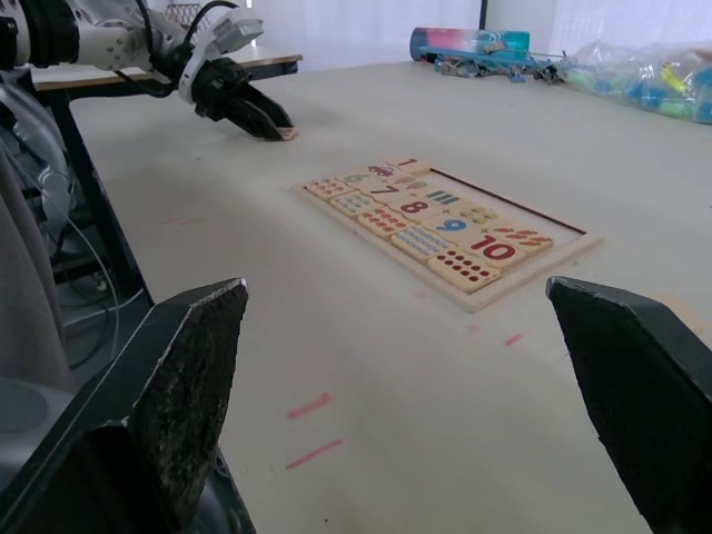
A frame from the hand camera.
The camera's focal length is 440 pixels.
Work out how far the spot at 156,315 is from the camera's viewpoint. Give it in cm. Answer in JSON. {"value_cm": 7}
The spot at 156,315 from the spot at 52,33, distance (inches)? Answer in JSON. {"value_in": 18}
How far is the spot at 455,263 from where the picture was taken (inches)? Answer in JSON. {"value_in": 10}
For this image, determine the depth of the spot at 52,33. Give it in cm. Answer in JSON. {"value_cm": 39}
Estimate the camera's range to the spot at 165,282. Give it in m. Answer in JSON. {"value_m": 0.26}
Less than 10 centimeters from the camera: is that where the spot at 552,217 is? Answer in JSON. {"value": false}
